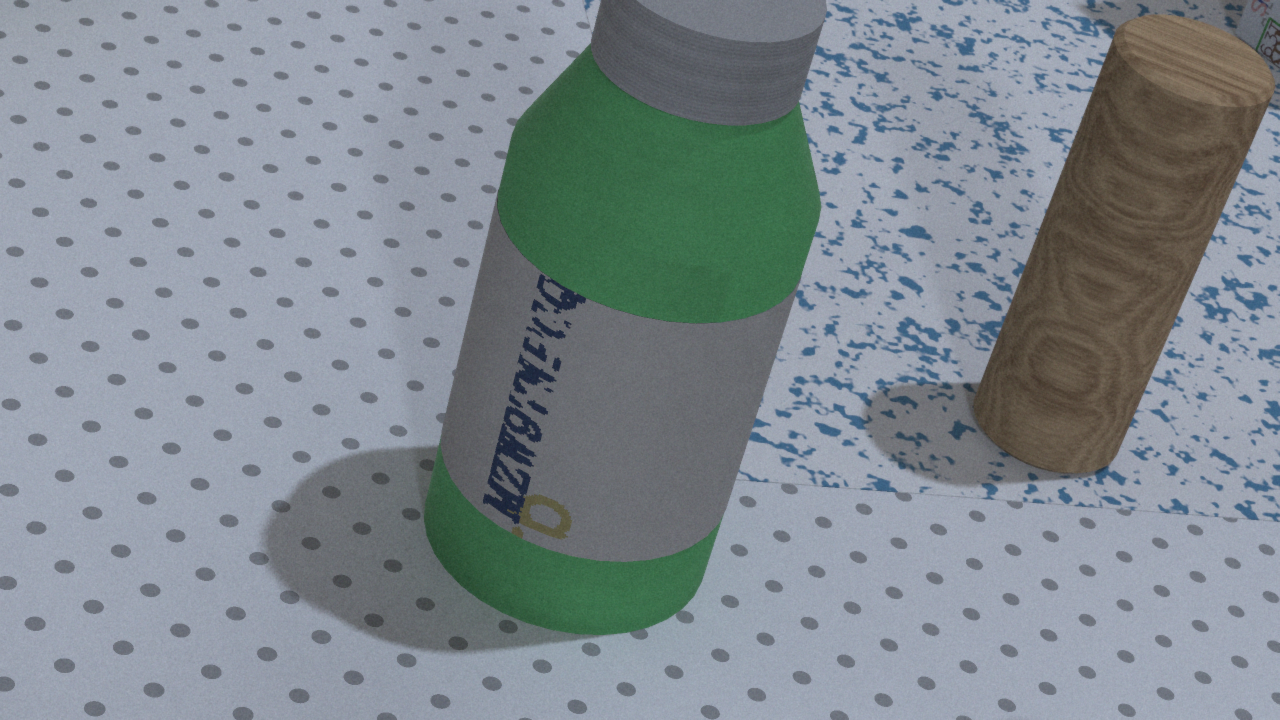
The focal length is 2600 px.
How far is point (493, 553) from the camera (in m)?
0.386
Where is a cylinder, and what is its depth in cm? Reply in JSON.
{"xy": [1121, 240], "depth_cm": 42.2}
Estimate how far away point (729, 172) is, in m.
0.350
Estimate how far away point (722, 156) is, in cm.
34.9
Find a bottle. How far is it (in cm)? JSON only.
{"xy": [628, 314], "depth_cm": 35.6}
